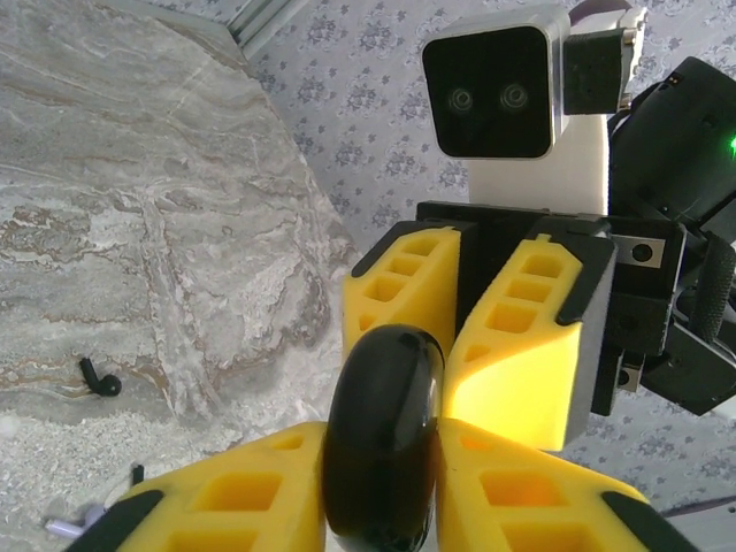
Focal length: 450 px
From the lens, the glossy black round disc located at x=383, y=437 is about 3.0 inches away.
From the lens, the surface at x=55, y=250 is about 12.4 inches away.
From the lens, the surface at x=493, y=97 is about 5.7 inches away.
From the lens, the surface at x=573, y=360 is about 4.1 inches away.
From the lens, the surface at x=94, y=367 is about 12.0 inches away.
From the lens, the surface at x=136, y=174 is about 15.8 inches away.
